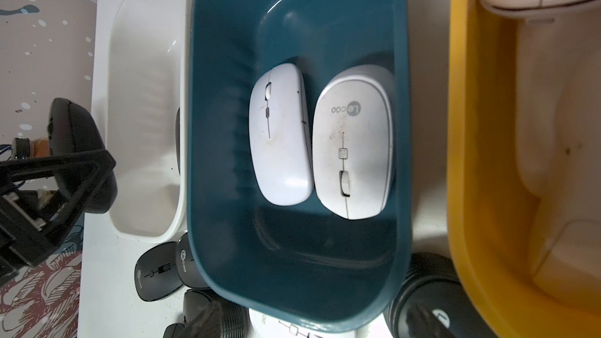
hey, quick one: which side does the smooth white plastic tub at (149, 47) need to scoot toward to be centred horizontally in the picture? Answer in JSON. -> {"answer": "right"}
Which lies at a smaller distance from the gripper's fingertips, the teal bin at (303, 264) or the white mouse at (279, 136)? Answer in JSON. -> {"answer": "teal bin"}
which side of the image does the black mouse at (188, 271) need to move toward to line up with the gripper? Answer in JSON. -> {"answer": "right"}
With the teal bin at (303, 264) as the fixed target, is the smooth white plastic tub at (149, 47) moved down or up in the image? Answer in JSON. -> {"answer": "down"}
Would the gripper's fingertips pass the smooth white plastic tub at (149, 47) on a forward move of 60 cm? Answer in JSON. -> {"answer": true}
